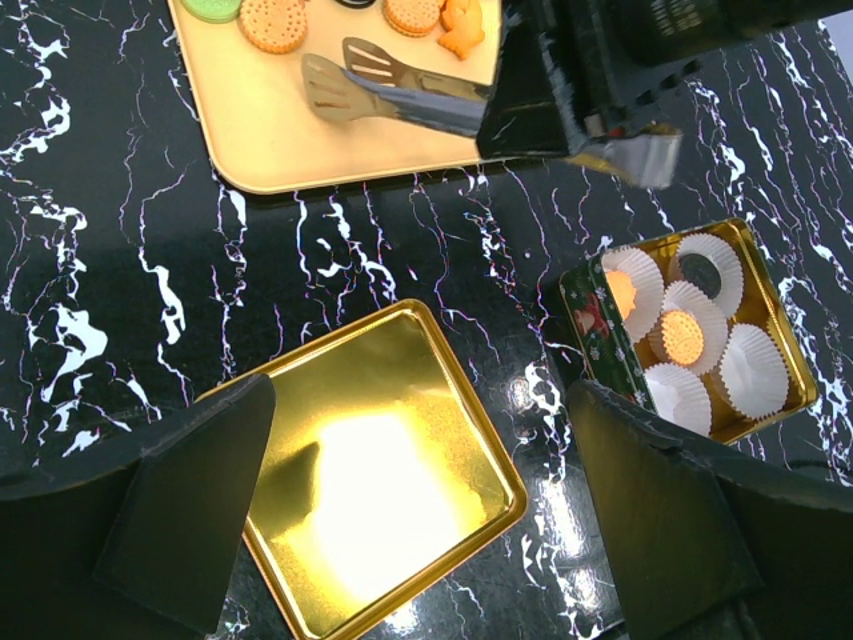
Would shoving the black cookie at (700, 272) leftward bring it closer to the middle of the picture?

Yes.

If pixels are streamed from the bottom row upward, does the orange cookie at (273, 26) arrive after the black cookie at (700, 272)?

Yes.

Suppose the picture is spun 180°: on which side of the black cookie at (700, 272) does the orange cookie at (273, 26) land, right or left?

Right.

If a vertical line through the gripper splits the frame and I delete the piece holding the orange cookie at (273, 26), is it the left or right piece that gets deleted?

Left.

